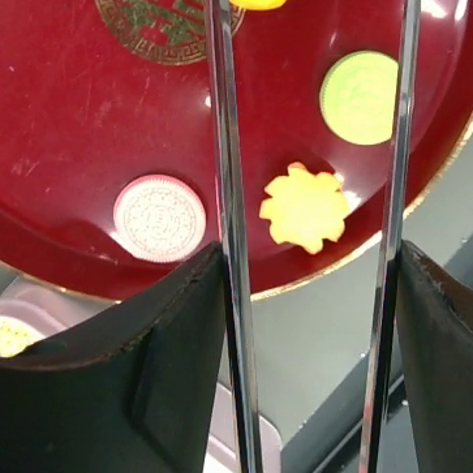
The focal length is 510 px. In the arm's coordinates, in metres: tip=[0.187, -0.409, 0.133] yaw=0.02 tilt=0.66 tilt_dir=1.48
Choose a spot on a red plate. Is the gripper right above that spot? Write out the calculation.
Red plate: at (29, 100)
Going straight down, the gripper lands at: (293, 182)
Offset right in the picture ≈ -0.124 m
Offset up in the picture ≈ 0.040 m
Picture right, in the arm's axes = (cos(yaw), sin(yaw)) = (cos(0.02), sin(0.02)) = (1.000, 0.020)
Picture up, in the arm's axes = (-sin(yaw), cos(yaw)) = (-0.020, 1.000)
Move = offset right * picture right + offset up * picture up = -0.124 * (1.000, 0.020) + 0.040 * (-0.020, 1.000) = (-0.125, 0.038) m
New position = tip + move = (0.187, -0.409) + (-0.125, 0.038) = (0.062, -0.371) m
Length of the move = sqrt((-0.125)^2 + 0.038^2) = 0.131 m
Lined up (within 0.02 m)? 0.131 >= 0.02, so no
